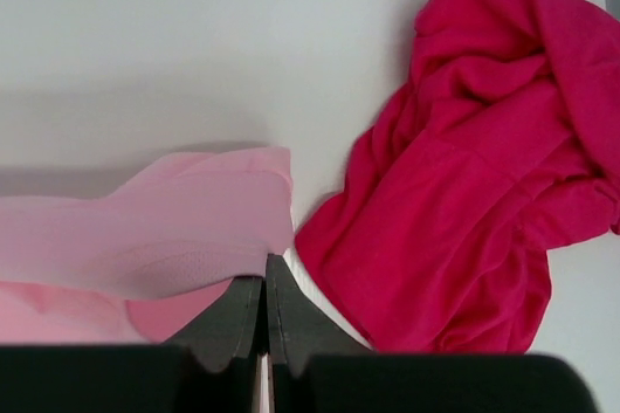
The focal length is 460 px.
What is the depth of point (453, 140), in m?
0.30
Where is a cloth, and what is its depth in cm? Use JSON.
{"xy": [498, 159], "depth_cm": 30.6}
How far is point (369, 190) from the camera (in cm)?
33.1
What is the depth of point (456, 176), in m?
0.30
